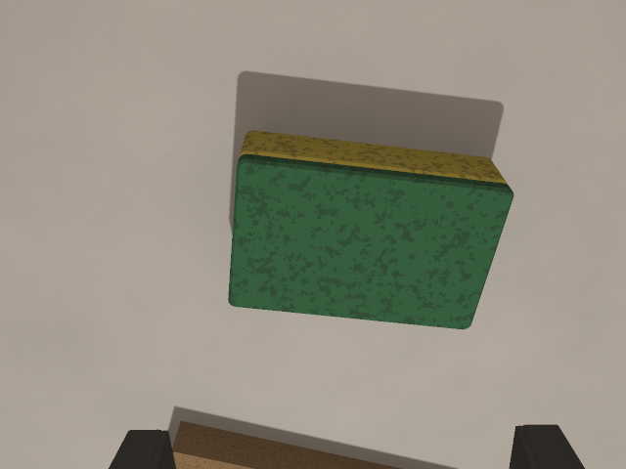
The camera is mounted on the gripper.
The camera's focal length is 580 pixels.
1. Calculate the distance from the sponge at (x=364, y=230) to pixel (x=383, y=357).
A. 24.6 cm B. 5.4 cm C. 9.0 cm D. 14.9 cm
C
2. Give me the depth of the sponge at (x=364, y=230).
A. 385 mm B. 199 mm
B
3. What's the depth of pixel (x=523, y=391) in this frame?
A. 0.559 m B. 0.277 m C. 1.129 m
B
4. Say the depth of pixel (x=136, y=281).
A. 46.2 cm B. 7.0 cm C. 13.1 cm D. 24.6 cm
D
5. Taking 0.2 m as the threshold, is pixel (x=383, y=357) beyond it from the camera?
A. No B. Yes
B
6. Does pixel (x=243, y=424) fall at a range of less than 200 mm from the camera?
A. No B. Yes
A
